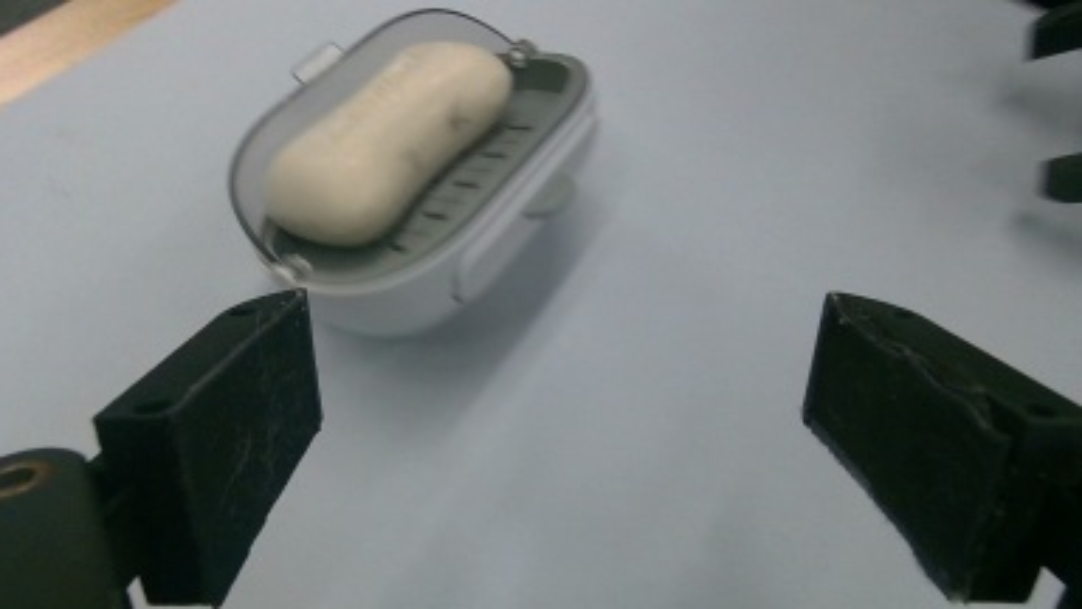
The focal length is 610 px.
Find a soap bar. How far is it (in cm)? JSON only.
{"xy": [350, 170], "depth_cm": 17.5}
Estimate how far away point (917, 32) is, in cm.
34.0
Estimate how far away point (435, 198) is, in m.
0.19
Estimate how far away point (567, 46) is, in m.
0.30
